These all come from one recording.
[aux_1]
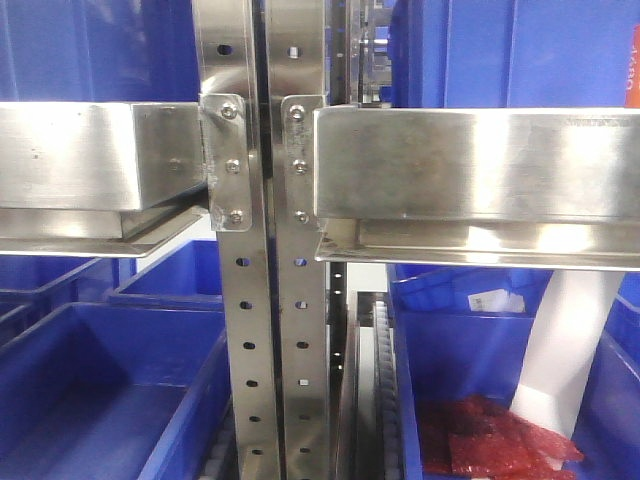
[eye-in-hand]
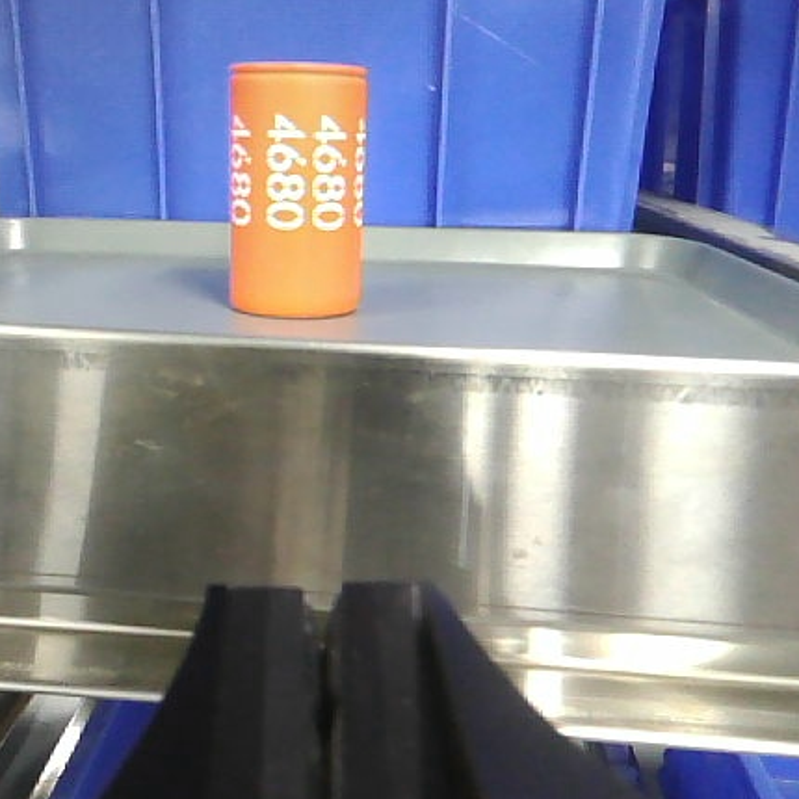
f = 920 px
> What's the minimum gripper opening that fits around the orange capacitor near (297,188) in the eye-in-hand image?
4.4 centimetres
